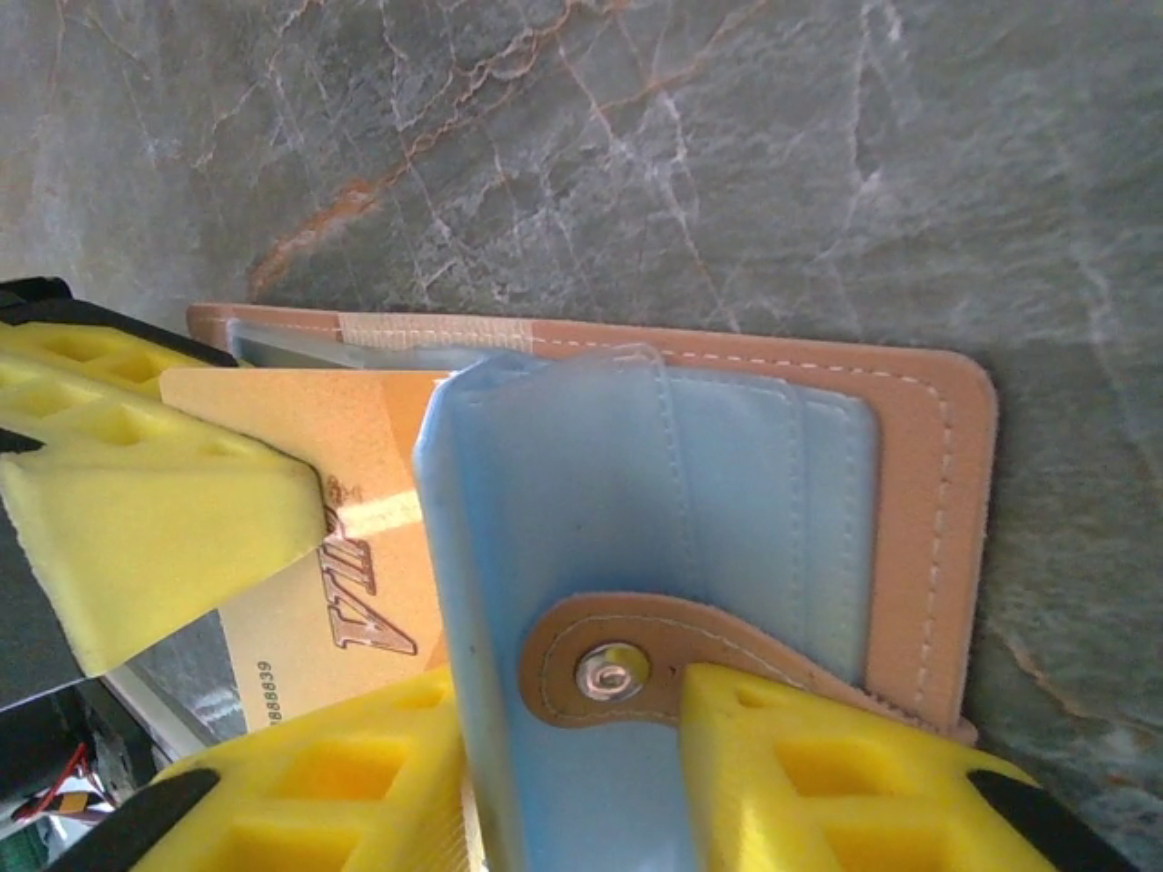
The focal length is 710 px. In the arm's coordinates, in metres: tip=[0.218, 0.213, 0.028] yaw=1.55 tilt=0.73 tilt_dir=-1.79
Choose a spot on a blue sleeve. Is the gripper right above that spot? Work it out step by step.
Blue sleeve: at (547, 491)
Spot straight below the gripper: (591, 697)
Offset right in the picture ≈ -0.004 m
Offset up in the picture ≈ 0.030 m
Picture right, in the arm's axes = (cos(yaw), sin(yaw)) = (cos(1.55), sin(1.55)) = (0.021, 1.000)
Picture up, in the arm's axes = (-sin(yaw), cos(yaw)) = (-1.000, 0.021)
Move = offset right × picture right + offset up × picture up = -0.004 × (0.021, 1.000) + 0.030 × (-1.000, 0.021) = (-0.030, -0.003) m
New position = tip + move = (0.218, 0.213) + (-0.030, -0.003) = (0.188, 0.210) m
Length of the move = √((-0.030)² + (-0.003)²) = 0.030 m
Lined up (within 0.02 m)? 0.030 ≥ 0.02, so no
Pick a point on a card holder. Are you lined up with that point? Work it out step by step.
Card holder: at (925, 471)
Spot straight below the gripper: (591, 697)
Offset right in the picture ≈ 0.033 m
Offset up in the picture ≈ 0.037 m
Picture right, in the arm's axes = (cos(yaw), sin(yaw)) = (cos(1.55), sin(1.55)) = (0.021, 1.000)
Picture up, in the arm's axes = (-sin(yaw), cos(yaw)) = (-1.000, 0.021)
Move = offset right × picture right + offset up × picture up = 0.033 × (0.021, 1.000) + 0.037 × (-1.000, 0.021) = (-0.036, 0.034) m
New position = tip + move = (0.218, 0.213) + (-0.036, 0.034) = (0.182, 0.247) m
Length of the move = √((-0.036)² + 0.034²) = 0.050 m
Lined up (within 0.02 m)? 0.050 ≥ 0.02, so no
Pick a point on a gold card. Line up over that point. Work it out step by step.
Gold card: at (346, 471)
Spot straight below the gripper: (591, 697)
Offset right in the picture ≈ -0.046 m
Offset up in the picture ≈ 0.022 m
Picture right, in the arm's axes = (cos(yaw), sin(yaw)) = (cos(1.55), sin(1.55)) = (0.021, 1.000)
Picture up, in the arm's axes = (-sin(yaw), cos(yaw)) = (-1.000, 0.021)
Move = offset right × picture right + offset up × picture up = -0.046 × (0.021, 1.000) + 0.022 × (-1.000, 0.021) = (-0.023, -0.046) m
New position = tip + move = (0.218, 0.213) + (-0.023, -0.046) = (0.195, 0.167) m
Length of the move = √((-0.023)² + (-0.046)²) = 0.051 m
Lined up before moving (within 0.02 m)? 0.051 ≥ 0.02, so no
